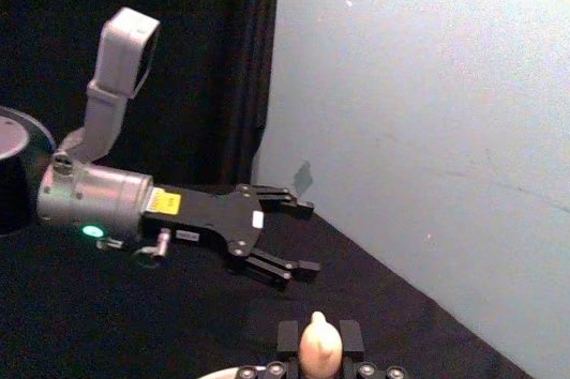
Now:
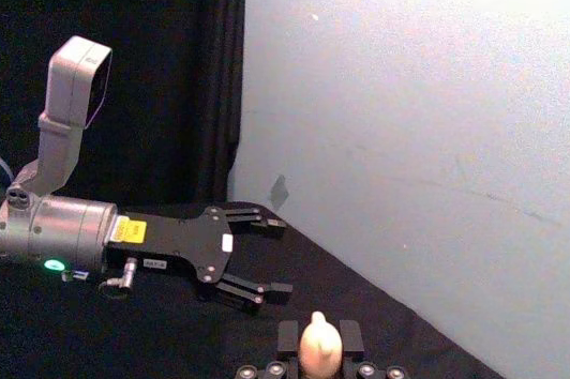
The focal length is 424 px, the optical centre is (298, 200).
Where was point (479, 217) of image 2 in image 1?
[506, 209]
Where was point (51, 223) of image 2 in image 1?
[92, 190]
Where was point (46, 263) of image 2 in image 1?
[85, 229]
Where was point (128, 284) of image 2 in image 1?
[161, 252]
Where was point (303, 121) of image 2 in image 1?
[331, 107]
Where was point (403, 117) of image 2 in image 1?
[434, 106]
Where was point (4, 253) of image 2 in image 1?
[47, 216]
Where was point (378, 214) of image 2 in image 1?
[403, 203]
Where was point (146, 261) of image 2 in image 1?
[179, 233]
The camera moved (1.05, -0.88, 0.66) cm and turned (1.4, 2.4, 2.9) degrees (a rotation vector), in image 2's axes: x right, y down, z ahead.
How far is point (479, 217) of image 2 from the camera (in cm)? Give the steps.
Same point in image 1: (506, 209)
Lens distortion: small
Corrected for the turn = (506, 209) rotated by (-1.4, -2.4, -2.9) degrees = (485, 209)
Parallax in y = 209 - 217 = -8 px, too small to triangulate
Estimated depth ~ 47.1 cm
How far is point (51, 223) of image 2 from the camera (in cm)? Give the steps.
Same point in image 1: (92, 190)
Lens distortion: small
Corrected for the turn = (92, 190) rotated by (-1.4, -2.4, -2.9) degrees = (70, 211)
Parallax in x = 70 - 51 = 19 px
Pixels from centre = 70 - 298 = -228 px
Depth = (focal length * move right - pixels from centre * move ahead) / parallax = (424 * 1.05 - (-228) * 0.66) / 19 = (445.2 - (-150.48)) / 19 = 595.68 / 19 = 31.4 cm
